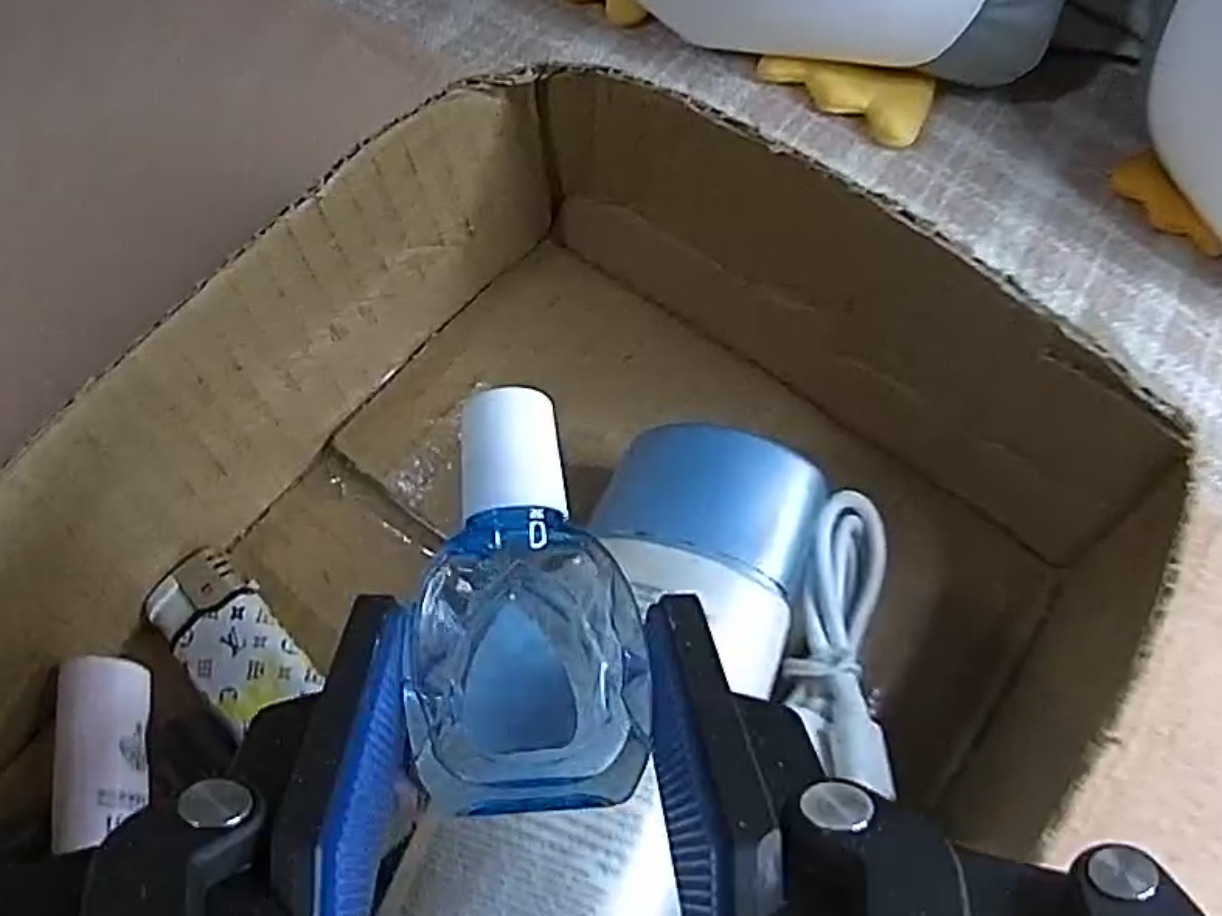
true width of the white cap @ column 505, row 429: 0.013m
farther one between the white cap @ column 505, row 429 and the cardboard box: the cardboard box
